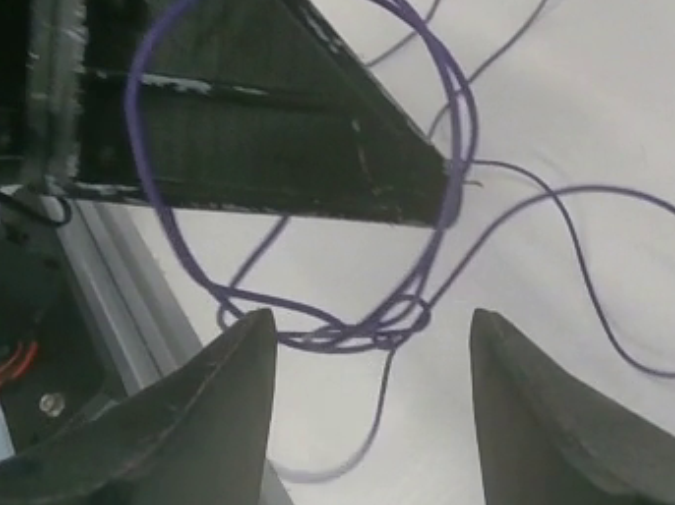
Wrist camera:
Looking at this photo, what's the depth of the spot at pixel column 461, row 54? roughly 15.7 inches
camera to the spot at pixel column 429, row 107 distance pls roughly 15.5 inches
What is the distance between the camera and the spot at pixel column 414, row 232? roughly 14.3 inches
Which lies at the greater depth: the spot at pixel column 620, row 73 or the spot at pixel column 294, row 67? the spot at pixel column 620, row 73
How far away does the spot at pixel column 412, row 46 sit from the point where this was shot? roughly 16.5 inches
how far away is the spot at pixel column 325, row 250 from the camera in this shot roughly 15.2 inches
